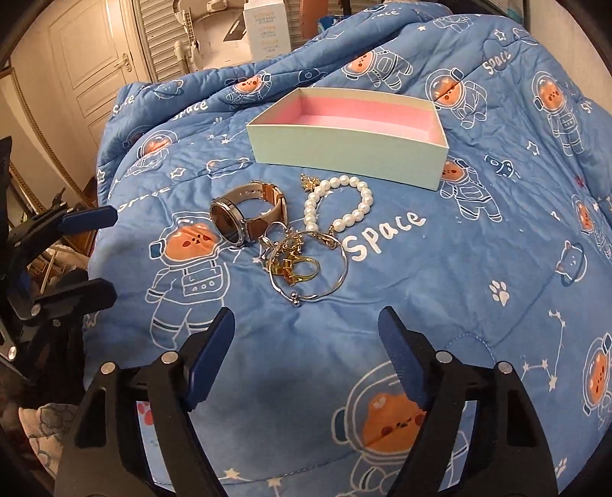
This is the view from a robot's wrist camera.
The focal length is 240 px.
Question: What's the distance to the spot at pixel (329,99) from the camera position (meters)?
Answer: The spot at pixel (329,99) sits about 0.294 meters away.

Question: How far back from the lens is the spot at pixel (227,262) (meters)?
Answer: Roughly 0.162 meters from the viewpoint.

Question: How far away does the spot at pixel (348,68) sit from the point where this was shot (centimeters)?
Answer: Close to 29.5 centimeters.

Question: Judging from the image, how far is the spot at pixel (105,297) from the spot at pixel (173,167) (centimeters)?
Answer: Roughly 22.5 centimeters in a straight line.

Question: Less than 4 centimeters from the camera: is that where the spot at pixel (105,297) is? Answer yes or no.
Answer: no

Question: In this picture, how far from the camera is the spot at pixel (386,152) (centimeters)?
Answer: Close to 18.8 centimeters.

